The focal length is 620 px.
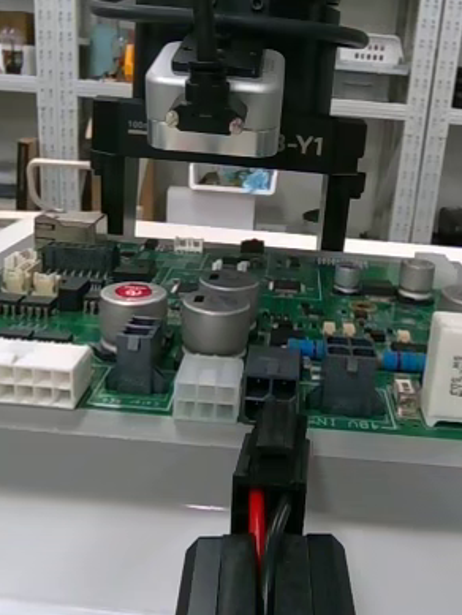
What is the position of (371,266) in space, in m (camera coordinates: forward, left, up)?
(0.259, -0.059, 0.018)

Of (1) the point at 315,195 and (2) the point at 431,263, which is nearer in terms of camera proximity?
(2) the point at 431,263

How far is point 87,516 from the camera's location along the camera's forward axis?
0.15 m

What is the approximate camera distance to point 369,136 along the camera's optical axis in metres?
2.85

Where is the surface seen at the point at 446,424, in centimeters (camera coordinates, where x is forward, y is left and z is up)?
(14.8, -5.2, -2.8)

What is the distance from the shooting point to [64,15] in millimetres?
2271

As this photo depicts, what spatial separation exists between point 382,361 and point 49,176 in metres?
2.47

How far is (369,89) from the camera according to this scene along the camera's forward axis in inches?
94.80

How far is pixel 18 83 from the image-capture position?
7.816ft

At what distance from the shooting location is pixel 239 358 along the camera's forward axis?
0.17 meters

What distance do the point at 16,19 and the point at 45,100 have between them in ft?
1.35

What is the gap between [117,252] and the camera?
24.5cm

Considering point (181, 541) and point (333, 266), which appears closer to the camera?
point (181, 541)

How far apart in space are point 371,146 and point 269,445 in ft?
9.59

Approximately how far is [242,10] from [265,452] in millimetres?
158

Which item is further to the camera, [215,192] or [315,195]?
[315,195]

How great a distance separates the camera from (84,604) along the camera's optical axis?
0.15 meters
